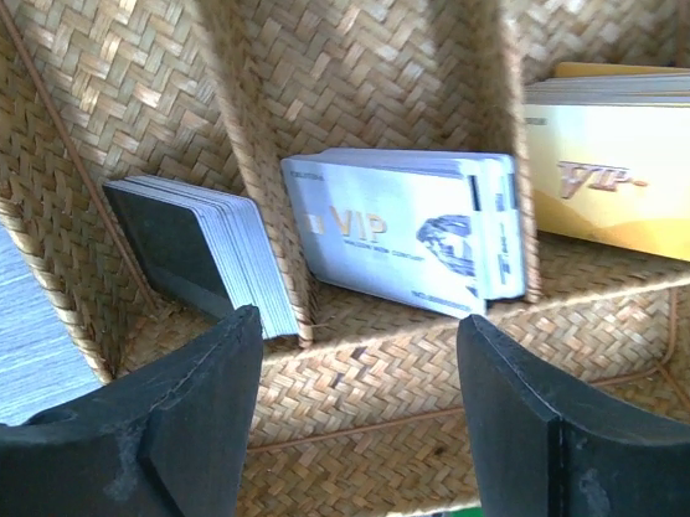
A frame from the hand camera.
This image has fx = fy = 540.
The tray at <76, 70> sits 21.5cm from the camera.
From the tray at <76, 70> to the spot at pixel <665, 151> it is 21.9cm.
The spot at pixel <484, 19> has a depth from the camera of 17.4cm.
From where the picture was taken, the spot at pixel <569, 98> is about 19.2cm away.
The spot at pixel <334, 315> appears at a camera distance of 22.6cm.
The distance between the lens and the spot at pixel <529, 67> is 21.3cm.
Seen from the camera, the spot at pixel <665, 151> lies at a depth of 17.0cm.
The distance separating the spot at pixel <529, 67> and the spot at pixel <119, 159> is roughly 17.4cm.
